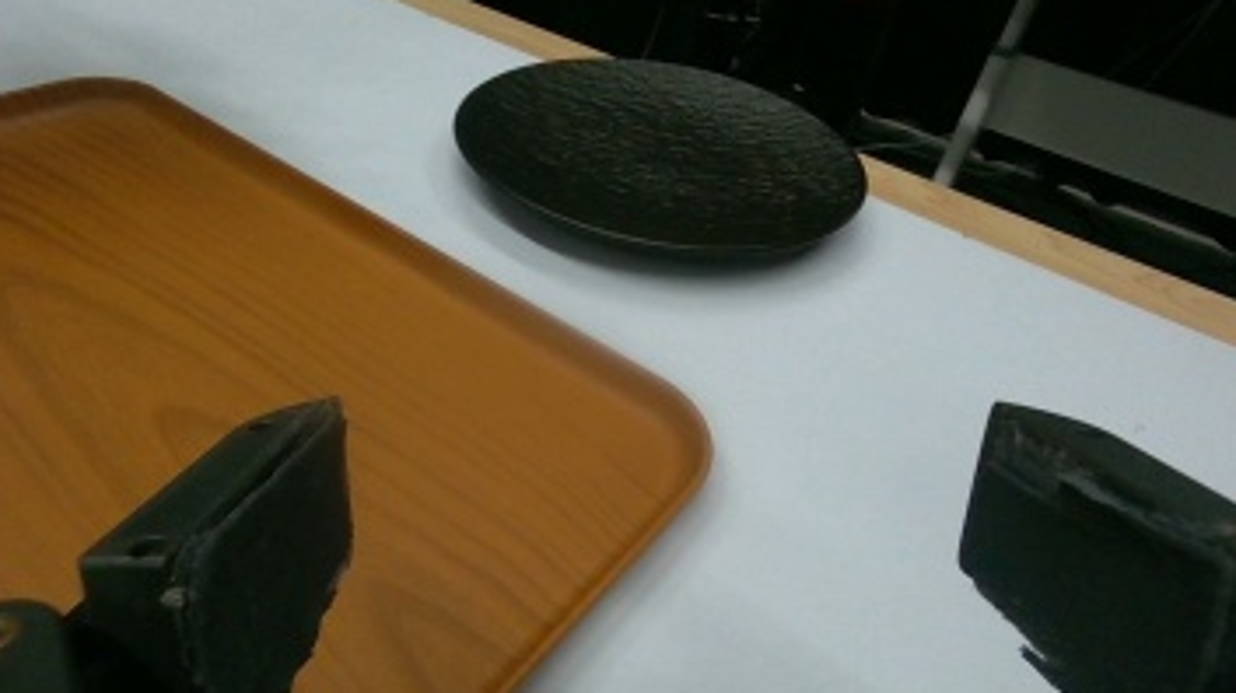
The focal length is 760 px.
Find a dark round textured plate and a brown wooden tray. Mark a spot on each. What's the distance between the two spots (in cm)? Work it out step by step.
Dark round textured plate: pixel (656, 152), depth ≈ 40.7 cm
Brown wooden tray: pixel (113, 288), depth ≈ 28.9 cm
Offset in the image plane ≈ 23.7 cm
Depth offset = 40.7 − 28.9 = 11.8 cm
Distance = √(offset in the image plane² + depth offset²) = √(23.7² + 11.8²) = 26.5 cm
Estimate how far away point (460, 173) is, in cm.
38.8
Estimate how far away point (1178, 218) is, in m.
1.793
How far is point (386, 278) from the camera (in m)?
0.311
